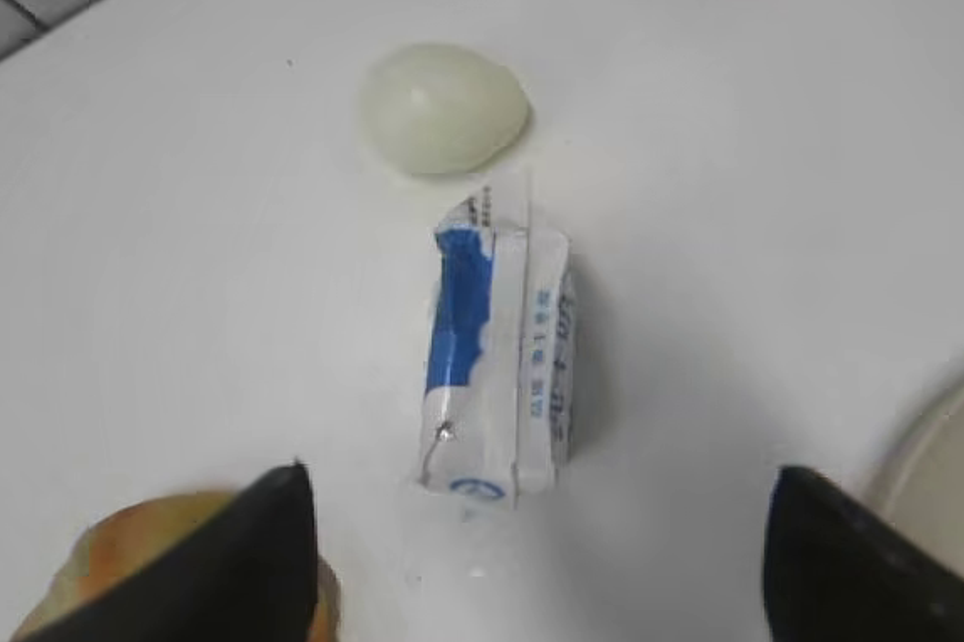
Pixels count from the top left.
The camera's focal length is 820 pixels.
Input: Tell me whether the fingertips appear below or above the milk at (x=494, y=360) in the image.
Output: below
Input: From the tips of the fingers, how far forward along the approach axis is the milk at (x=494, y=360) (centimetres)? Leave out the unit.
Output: 8.3
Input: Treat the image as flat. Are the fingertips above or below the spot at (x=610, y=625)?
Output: above
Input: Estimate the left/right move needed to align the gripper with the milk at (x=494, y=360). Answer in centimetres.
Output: 0.9 left
